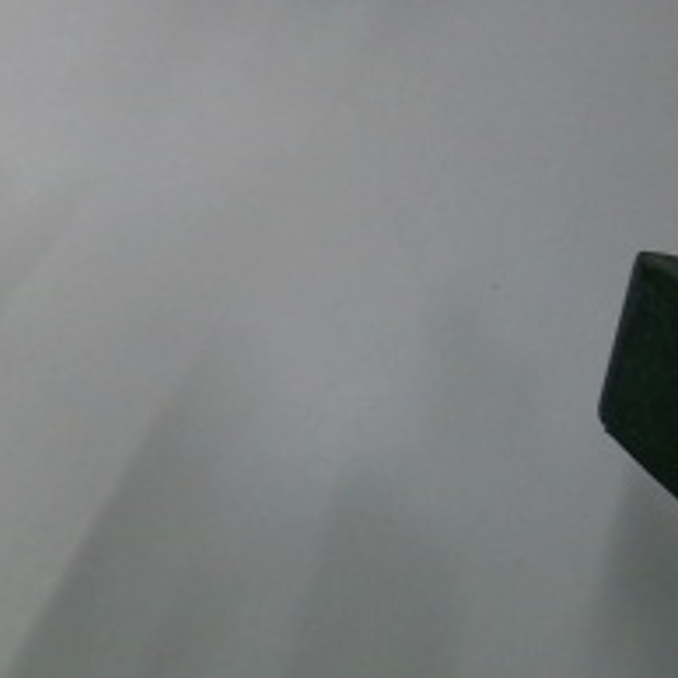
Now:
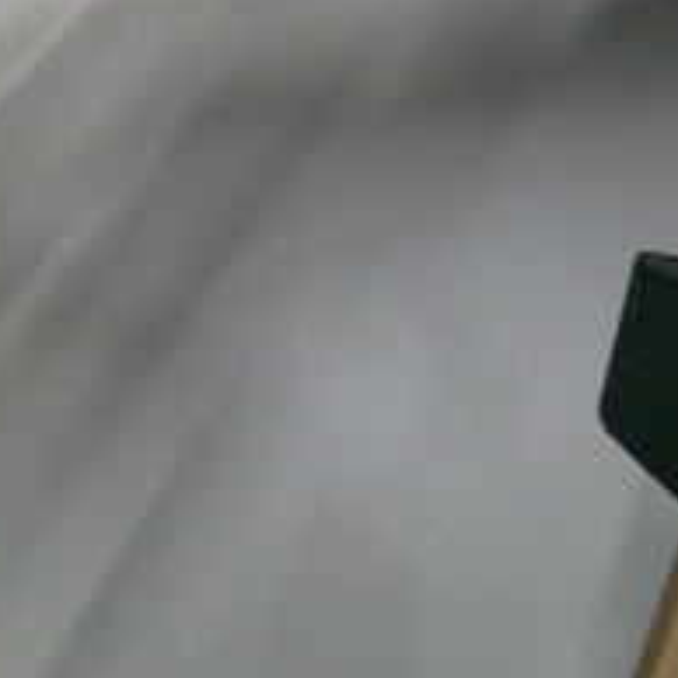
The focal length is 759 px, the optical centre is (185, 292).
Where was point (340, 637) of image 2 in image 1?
out of view
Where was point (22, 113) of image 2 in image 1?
out of view
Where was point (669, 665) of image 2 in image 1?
out of view
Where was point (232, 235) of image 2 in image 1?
[198, 280]
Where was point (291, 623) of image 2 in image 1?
out of view
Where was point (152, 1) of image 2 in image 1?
[92, 18]
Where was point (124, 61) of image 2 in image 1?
[66, 87]
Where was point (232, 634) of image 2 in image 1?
out of view
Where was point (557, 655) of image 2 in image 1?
out of view
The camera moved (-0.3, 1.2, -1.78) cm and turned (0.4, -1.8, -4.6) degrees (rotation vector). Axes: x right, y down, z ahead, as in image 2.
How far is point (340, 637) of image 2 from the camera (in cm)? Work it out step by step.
Same point in image 1: out of view, so can't triangulate
Estimated depth ≈ 12.3 cm
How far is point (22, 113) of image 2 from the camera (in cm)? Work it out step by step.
Same point in image 1: out of view, so can't triangulate
Estimated depth ≈ 20.9 cm
